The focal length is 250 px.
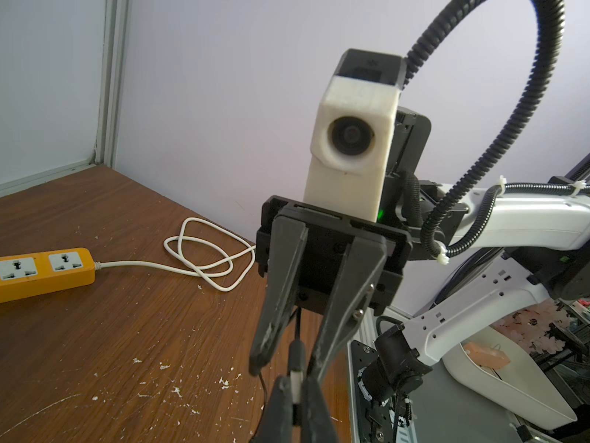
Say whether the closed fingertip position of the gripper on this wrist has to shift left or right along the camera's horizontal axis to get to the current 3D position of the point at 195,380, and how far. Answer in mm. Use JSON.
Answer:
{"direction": "left", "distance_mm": 146}

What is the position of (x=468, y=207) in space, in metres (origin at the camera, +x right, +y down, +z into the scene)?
(0.177, -0.013, 0.257)

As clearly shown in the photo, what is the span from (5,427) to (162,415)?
0.478ft

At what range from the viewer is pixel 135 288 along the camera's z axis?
41.7 cm

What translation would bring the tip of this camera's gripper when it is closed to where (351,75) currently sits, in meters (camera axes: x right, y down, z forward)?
(0.027, -0.120, 0.028)

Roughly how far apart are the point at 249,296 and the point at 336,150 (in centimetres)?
45.0

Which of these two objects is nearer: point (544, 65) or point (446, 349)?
point (544, 65)

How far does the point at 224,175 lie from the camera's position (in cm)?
63.7

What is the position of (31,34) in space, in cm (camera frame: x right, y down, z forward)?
(-41.3, -27.3, 40.8)

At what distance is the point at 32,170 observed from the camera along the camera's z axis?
0.50m

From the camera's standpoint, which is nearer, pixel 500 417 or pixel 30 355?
pixel 30 355

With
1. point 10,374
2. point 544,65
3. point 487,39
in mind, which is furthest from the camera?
point 487,39

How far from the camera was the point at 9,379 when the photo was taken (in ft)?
0.85

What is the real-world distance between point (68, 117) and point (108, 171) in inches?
5.33

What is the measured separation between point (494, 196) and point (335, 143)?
234 mm

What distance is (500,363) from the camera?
72.5 cm

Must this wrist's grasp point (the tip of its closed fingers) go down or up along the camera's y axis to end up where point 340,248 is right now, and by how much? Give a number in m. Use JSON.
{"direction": "up", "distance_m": 0.041}

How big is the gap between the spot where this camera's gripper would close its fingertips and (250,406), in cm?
34.0

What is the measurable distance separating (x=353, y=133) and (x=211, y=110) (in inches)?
21.35

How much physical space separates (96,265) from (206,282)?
18.3 centimetres

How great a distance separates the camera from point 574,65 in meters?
0.46

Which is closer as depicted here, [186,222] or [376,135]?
[376,135]

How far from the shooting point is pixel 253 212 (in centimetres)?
66.5

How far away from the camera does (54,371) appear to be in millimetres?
284

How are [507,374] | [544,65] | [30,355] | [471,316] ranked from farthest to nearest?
[507,374] → [471,316] → [30,355] → [544,65]

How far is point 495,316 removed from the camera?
14.06 inches

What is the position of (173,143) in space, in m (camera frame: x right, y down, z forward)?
(-0.300, -0.176, 0.623)
